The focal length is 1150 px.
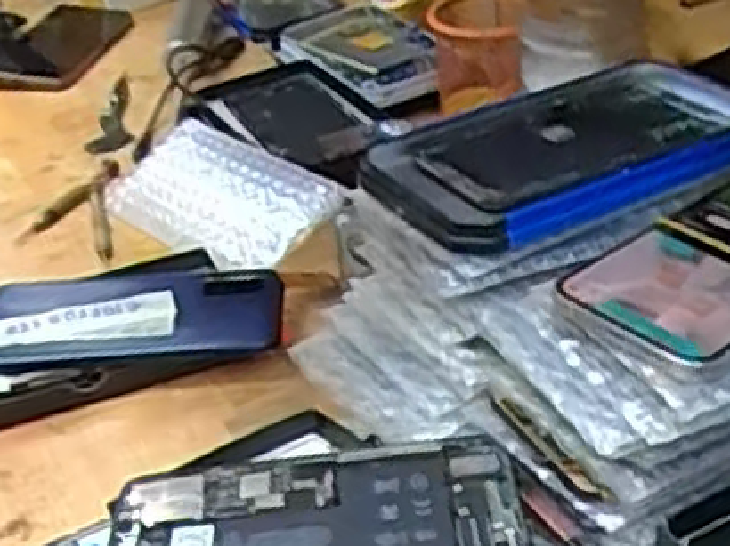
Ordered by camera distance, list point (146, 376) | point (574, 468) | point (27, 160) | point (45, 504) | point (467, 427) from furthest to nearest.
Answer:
point (27, 160), point (146, 376), point (45, 504), point (467, 427), point (574, 468)

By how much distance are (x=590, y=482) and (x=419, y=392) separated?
89 millimetres

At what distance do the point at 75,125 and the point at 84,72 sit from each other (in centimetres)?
7.1

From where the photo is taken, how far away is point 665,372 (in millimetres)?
390

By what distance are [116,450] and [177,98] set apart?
38.4 cm

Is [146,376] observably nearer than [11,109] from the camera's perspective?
Yes

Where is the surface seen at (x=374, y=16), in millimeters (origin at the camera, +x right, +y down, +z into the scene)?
(8, -206, 935)

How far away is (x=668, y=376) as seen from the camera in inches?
15.32

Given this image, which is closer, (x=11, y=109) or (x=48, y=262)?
(x=48, y=262)

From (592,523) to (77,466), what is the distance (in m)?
0.259

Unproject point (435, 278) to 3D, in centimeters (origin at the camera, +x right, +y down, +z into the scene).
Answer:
(2.9, 0.2, 47.1)

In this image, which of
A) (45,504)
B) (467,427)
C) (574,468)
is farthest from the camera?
(45,504)

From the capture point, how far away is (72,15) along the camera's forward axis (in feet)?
3.265

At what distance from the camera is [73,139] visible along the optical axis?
865mm

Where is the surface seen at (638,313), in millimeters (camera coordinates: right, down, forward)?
(96, 14, 405)

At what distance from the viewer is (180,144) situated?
0.752m

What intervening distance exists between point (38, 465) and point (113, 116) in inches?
15.11

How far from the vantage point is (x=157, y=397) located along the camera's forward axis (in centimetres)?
59.5

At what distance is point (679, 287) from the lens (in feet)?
1.371

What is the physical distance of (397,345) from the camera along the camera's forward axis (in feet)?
1.639

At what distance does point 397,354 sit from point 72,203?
13.49 inches

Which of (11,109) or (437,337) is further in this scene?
(11,109)

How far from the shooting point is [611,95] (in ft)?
1.828
